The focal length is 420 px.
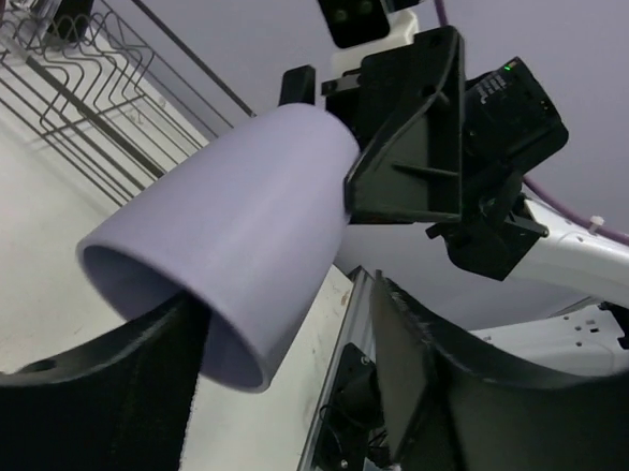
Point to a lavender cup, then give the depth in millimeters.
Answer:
(232, 234), 125 millimeters

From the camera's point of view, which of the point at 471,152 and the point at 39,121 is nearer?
the point at 471,152

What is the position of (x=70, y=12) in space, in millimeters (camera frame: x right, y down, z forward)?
(-319, -291, 541)

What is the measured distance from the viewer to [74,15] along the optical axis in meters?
0.547

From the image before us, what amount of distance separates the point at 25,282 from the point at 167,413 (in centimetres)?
36.2

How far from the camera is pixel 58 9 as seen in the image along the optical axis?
20.71 inches

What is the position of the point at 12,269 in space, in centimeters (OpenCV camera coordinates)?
(-27.3, 3.1, 37.4)

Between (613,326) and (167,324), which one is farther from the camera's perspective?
(613,326)

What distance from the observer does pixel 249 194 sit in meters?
0.136

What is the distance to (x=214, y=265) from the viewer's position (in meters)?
0.117

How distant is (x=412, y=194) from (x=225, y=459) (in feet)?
1.150

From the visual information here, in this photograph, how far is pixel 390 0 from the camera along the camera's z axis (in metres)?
0.247

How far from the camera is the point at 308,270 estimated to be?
0.481 ft

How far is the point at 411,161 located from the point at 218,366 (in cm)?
12.7

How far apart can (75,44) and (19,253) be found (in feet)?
1.169

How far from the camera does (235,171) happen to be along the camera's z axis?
0.142 metres

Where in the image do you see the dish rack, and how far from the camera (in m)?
(82, 73), 0.577 m

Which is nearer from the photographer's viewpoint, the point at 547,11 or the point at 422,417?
the point at 422,417

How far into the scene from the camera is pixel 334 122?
17.7cm
